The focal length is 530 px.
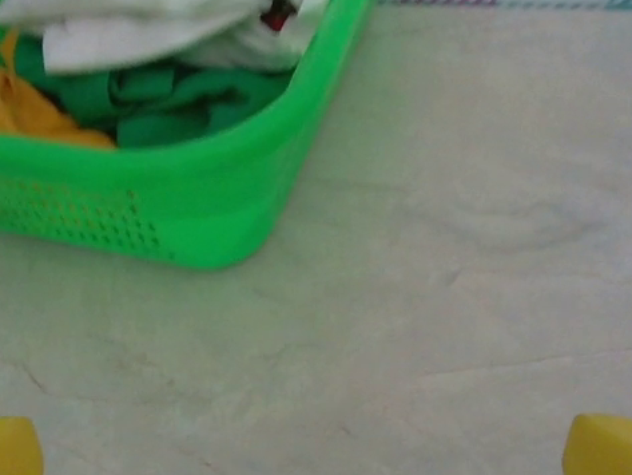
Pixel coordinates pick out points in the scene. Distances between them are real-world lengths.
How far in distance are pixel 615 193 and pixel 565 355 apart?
0.352ft

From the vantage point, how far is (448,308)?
0.769 feet

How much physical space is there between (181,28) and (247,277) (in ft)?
0.402

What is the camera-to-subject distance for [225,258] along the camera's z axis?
24.5 cm

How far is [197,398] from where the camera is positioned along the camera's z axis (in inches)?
8.38

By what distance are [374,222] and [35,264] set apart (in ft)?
0.589

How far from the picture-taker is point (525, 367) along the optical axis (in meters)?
0.213

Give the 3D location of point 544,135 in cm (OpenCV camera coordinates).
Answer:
(13.3, -5.9, 31.1)

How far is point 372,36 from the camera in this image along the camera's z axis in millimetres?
408

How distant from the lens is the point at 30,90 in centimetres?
24.6

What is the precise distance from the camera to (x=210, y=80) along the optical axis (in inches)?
9.76

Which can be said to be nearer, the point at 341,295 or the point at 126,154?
the point at 126,154

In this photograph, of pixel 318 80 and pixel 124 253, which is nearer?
pixel 318 80

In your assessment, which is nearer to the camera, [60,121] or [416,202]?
[60,121]

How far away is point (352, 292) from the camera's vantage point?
0.802 feet

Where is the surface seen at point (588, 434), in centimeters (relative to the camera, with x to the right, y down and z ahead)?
(4.5, 3.3, 8.8)

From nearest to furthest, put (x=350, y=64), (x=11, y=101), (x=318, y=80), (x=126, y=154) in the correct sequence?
(x=126, y=154), (x=318, y=80), (x=11, y=101), (x=350, y=64)

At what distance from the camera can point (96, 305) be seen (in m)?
0.249

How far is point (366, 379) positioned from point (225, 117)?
131 millimetres

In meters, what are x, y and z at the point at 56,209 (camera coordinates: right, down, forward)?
(-0.115, -0.012, 0.228)

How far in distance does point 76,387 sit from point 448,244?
0.600ft

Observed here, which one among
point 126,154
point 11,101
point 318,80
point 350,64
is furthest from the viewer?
point 350,64

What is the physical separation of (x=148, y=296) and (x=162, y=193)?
0.256ft
